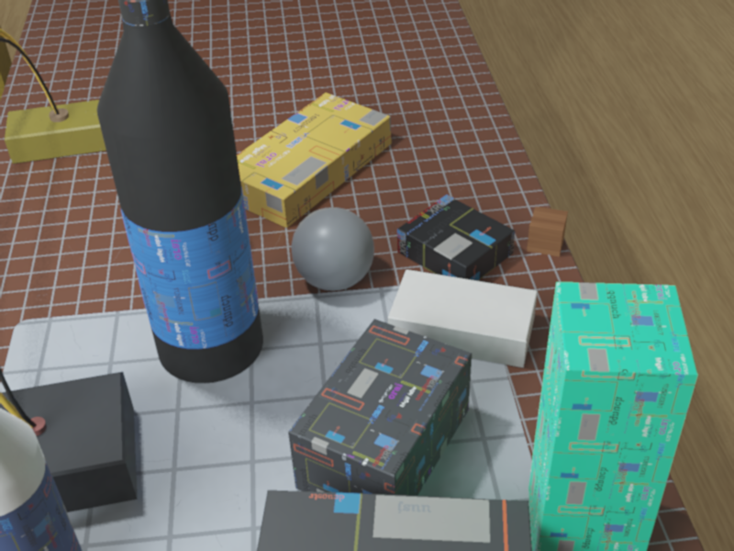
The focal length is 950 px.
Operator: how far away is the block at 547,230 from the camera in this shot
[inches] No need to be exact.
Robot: ~34 inches
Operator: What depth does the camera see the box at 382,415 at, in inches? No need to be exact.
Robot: ~26 inches
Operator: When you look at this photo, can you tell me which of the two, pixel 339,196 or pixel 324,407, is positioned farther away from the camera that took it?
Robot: Pixel 339,196
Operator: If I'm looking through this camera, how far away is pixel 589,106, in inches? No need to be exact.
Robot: ~88 inches
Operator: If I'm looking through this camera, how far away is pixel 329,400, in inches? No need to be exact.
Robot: ~26 inches
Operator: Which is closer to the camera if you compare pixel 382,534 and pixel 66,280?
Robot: Pixel 382,534
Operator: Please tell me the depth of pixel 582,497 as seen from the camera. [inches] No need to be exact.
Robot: ~22 inches
